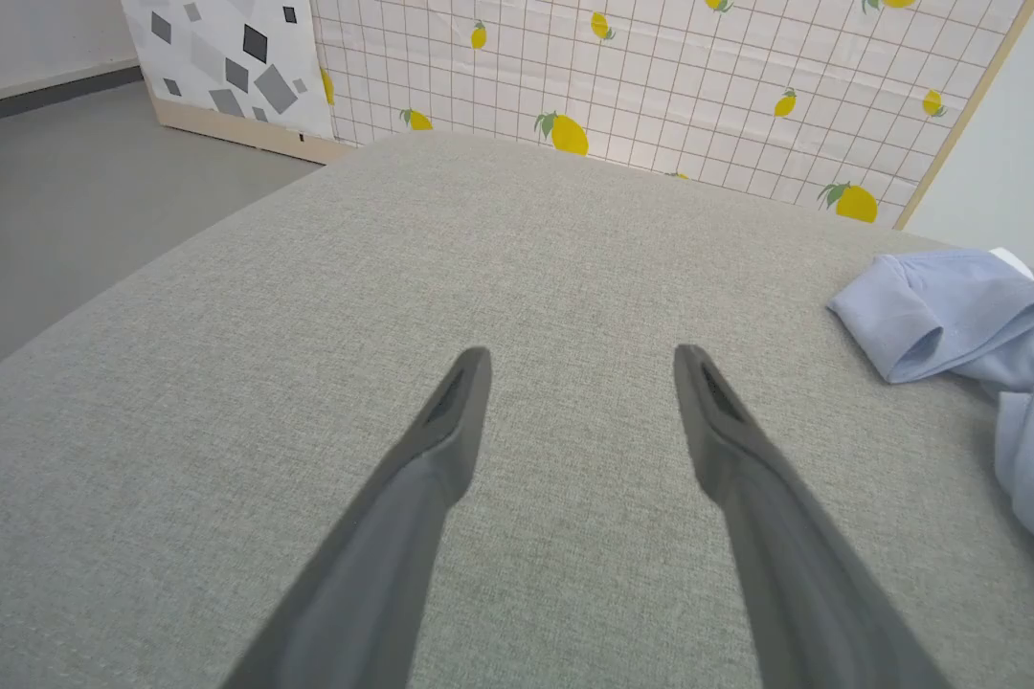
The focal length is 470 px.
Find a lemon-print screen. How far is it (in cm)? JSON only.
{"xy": [671, 77], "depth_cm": 84.8}
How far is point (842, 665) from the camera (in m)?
0.050
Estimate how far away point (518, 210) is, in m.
0.348
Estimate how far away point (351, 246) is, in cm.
29.4
